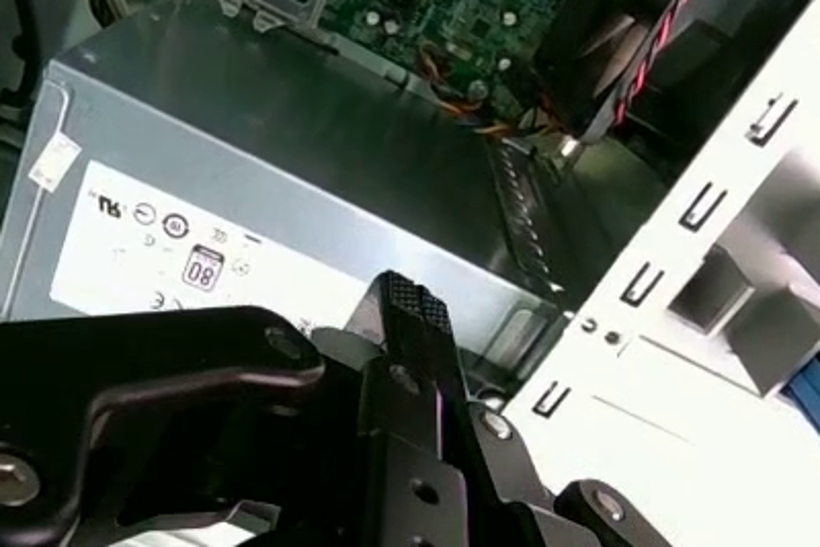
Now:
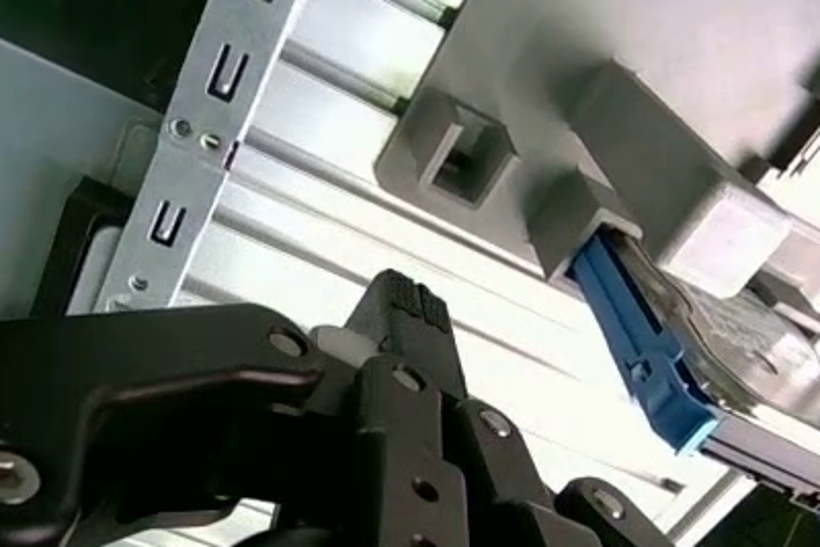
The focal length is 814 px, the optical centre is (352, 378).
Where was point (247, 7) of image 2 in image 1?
[674, 234]
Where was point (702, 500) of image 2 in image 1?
out of view
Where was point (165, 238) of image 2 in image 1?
[544, 411]
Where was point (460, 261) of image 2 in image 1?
[659, 366]
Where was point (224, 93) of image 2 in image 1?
[634, 300]
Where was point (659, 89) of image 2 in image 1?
out of view
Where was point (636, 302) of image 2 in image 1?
out of view
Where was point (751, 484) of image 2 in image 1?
out of view
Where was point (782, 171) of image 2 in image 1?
out of view
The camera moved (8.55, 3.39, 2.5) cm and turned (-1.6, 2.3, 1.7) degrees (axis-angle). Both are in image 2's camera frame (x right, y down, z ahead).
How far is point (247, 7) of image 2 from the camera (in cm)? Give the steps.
Match in image 1: (674, 234)
Lens distortion: small
Corrected for the turn = (674, 234) rotated by (1.6, -2.3, -1.7) degrees = (634, 204)
Disparity in x = 634 − 247 = 387 px
Pixels from centre = 634 − 352 = 282 px
Depth = (focal length × move right − pixels from centre × move ahead) ÷ disparity = (814 × 8.55 − 282 × 2.5) ÷ 387 = (6959.7 − 705) ÷ 387 = 6254.7 ÷ 387 = 16.2 cm
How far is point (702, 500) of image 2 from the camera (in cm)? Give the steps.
Match in image 1: out of view, so can't triangulate
Estimated depth ≈ 47.0 cm
